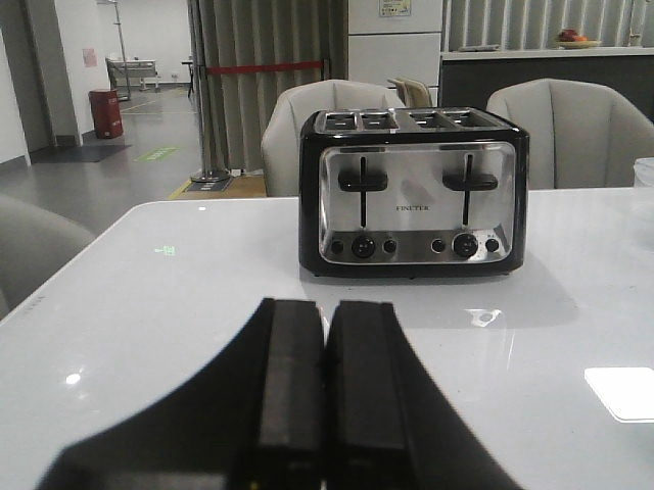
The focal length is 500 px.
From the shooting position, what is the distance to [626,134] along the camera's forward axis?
4.403 ft

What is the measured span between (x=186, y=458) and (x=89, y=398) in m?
0.409

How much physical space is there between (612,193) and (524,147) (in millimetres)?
470

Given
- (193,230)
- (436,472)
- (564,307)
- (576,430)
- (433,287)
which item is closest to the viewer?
(436,472)

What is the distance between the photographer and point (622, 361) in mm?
437

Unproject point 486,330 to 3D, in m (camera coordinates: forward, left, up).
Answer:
(0.491, -0.155, -0.106)

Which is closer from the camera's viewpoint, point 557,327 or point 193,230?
point 557,327

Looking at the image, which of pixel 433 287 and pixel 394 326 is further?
pixel 433 287

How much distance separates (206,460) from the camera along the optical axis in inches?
2.39

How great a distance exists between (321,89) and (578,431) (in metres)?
1.359

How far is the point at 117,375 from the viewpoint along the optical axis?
1.443 ft

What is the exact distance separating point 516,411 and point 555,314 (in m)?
0.168

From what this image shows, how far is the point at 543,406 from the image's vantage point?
38.7 cm

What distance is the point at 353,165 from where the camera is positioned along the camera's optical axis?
1.800ft

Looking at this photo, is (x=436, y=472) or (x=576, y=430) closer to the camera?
(x=436, y=472)

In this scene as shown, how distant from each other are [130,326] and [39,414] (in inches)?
5.22

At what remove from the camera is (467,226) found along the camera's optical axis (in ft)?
1.869

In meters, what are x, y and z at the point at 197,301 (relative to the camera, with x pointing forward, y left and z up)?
(0.562, 0.146, -0.089)

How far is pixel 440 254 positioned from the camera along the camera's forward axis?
0.571m

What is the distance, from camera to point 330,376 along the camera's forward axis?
0.090 meters

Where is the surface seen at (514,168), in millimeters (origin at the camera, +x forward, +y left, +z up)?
(546, -202, 58)

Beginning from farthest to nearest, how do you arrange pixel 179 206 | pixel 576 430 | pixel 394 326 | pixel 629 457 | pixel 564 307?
pixel 179 206, pixel 564 307, pixel 576 430, pixel 629 457, pixel 394 326

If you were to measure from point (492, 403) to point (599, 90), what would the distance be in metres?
1.270
